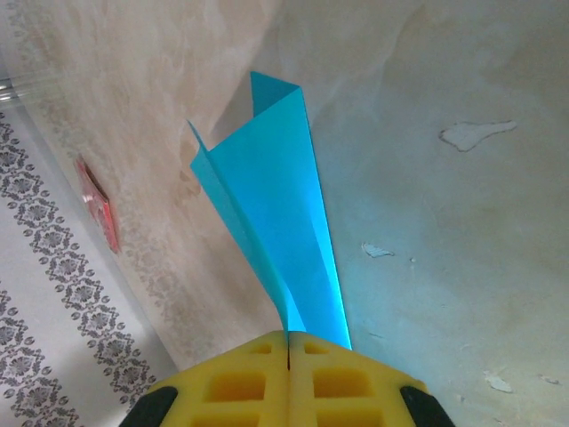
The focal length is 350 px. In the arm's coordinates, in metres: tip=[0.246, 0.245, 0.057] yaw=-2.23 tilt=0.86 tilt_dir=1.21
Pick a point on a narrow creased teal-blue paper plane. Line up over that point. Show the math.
Narrow creased teal-blue paper plane: pixel (258, 177)
Spot straight below the gripper: (392, 261)
Offset right in the picture: about -0.055 m
Offset up in the picture: about 0.013 m
Picture right, in the arm's axes = (cos(yaw), sin(yaw)) = (cos(-2.23), sin(-2.23)) = (-0.612, -0.790)
Picture up, in the arm's axes = (-sin(yaw), cos(yaw)) = (0.790, -0.612)
Move = offset right * picture right + offset up * picture up = -0.055 * (-0.612, -0.790) + 0.013 * (0.790, -0.612) = (0.044, 0.035) m
Target = tip + move = (0.246, 0.245) + (0.044, 0.035) = (0.290, 0.280) m
Distance to move = sqrt(0.044^2 + 0.035^2) = 0.056 m
Already lined up (within 0.02 m)? 0.056 >= 0.02, so no
